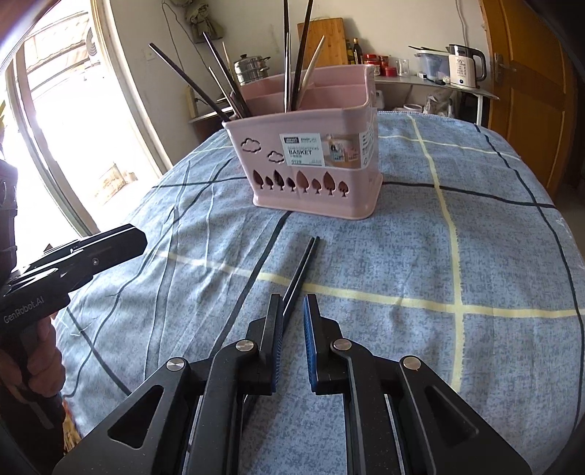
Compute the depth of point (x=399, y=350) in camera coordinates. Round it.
0.12 metres
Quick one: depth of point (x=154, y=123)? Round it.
1.02 metres
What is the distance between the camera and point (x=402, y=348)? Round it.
0.12 metres
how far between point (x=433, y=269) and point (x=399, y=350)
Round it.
0.07 metres
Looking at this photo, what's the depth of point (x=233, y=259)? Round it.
0.21 metres
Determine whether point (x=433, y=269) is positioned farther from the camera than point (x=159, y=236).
No
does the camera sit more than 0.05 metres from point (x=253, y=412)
Yes
